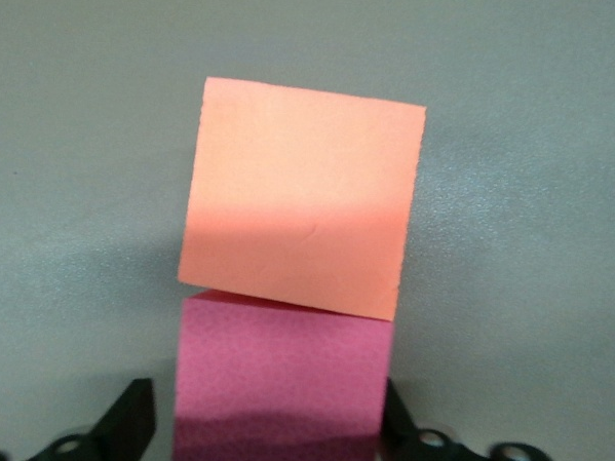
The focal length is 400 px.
If y counts upward from the bottom of the image, does max(y of the orange block located at (305, 173), y of the pink block located at (282, 381)) equal the y of the orange block located at (305, 173)? Yes
Trimming the image upward from its lower edge, which of the pink block located at (282, 381) or the orange block located at (305, 173) is the first to be trimmed off? The pink block
